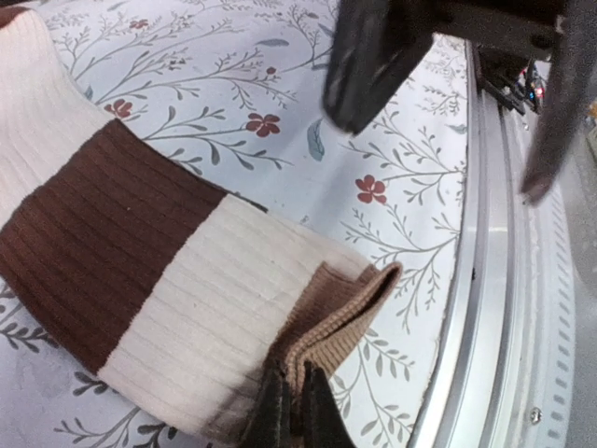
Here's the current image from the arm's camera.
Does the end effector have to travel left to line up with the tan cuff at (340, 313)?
No
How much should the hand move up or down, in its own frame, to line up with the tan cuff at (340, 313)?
Move the gripper 2 cm up.
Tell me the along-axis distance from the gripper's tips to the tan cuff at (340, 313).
1 cm from the fingertips.
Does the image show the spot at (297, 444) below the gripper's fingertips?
Yes.
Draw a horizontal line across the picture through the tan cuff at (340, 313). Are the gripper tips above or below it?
In the picture, the gripper tips are below the tan cuff at (340, 313).
